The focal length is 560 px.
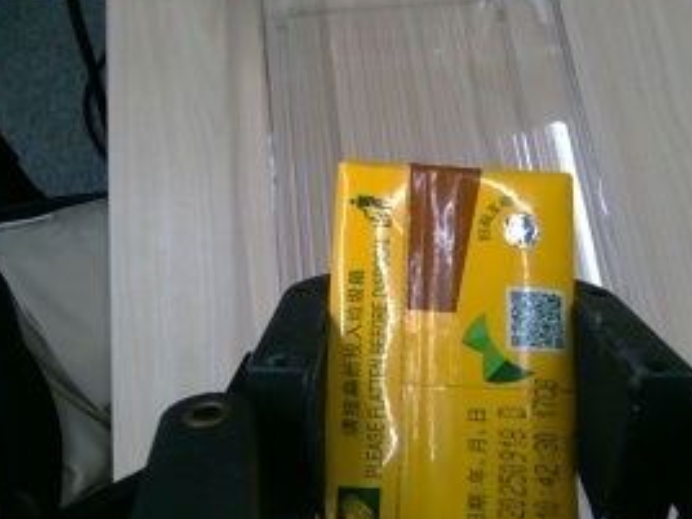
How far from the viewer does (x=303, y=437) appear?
0.07 metres

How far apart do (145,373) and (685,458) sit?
29.7 centimetres

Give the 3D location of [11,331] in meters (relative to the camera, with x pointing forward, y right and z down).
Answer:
(0.411, -0.234, 0.051)

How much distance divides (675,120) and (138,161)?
0.34 meters

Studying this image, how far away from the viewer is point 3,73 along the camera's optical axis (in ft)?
3.77

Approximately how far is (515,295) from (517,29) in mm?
344

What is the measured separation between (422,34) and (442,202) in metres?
0.32

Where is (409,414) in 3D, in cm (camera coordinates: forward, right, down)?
(8.3, 1.0, 2.3)

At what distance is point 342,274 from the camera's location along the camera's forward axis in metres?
0.09

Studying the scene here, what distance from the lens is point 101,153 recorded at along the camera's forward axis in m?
1.09

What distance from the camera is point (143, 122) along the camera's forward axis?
0.36 metres

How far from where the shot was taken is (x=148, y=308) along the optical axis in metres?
0.33

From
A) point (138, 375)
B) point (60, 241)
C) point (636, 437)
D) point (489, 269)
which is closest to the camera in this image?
point (636, 437)

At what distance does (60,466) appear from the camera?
0.40m

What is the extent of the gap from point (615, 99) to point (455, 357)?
339 millimetres

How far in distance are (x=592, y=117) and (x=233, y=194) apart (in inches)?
9.17

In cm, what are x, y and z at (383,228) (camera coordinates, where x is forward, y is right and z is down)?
(8.8, 0.6, -0.5)

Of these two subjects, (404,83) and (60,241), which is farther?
(60,241)

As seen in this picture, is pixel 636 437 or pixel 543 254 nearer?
pixel 636 437

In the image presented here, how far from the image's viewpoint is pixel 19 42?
1.17 meters

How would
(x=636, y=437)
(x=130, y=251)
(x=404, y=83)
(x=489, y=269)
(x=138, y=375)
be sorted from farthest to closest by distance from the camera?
(x=404, y=83) → (x=130, y=251) → (x=138, y=375) → (x=489, y=269) → (x=636, y=437)

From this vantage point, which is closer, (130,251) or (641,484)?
(641,484)

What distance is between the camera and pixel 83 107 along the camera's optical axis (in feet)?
3.67
